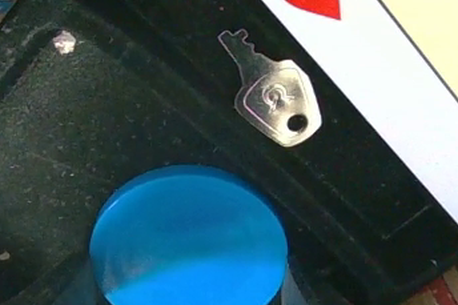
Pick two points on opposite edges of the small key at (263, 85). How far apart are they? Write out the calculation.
True size ≈ 2.6 cm
Opposite edges: (229, 55), (315, 131)
Size in pixels = √((315 - 229)² + (131 - 55)²) = 115 px
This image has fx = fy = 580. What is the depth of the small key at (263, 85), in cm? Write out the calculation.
Depth = focal length · true size / size in pixels = 580 · 2.6 / 115 = 13.1 cm
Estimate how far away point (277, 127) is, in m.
0.130
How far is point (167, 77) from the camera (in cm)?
11.7
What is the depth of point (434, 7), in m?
0.100
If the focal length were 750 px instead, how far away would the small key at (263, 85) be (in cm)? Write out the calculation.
Depth = focal length · true size / size in pixels = 750 · 2.6 / 115 = 17.0 cm
